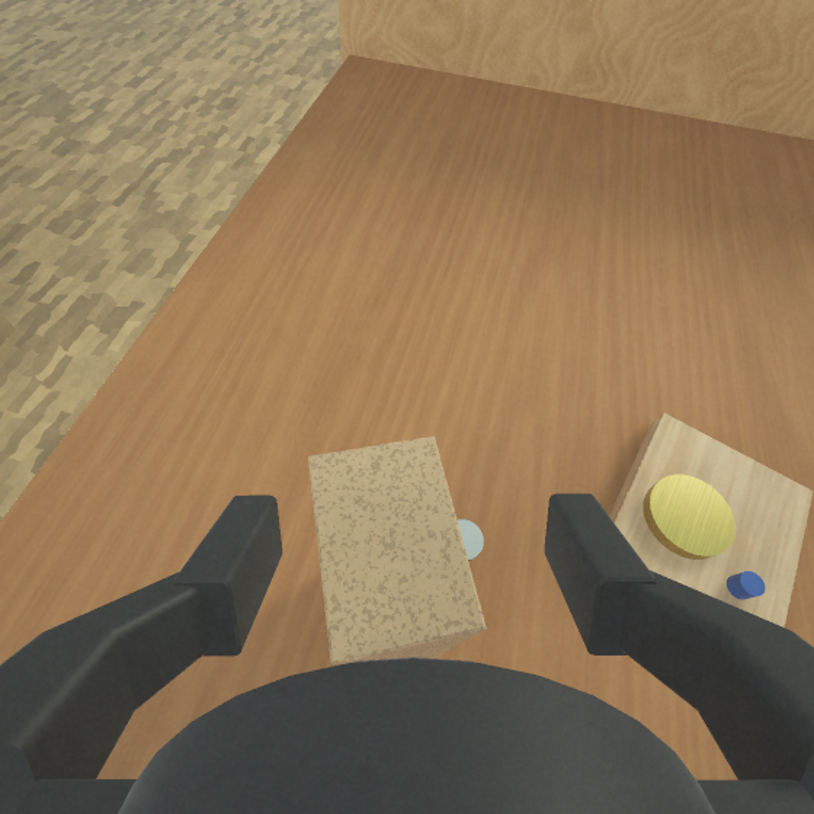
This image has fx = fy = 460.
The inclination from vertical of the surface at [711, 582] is 90 degrees.
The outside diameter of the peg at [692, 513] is 49 mm.
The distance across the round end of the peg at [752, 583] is 13 mm.
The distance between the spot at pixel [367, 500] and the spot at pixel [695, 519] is 224 mm.
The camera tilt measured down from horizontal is 58 degrees.
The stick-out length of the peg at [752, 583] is 12 mm.
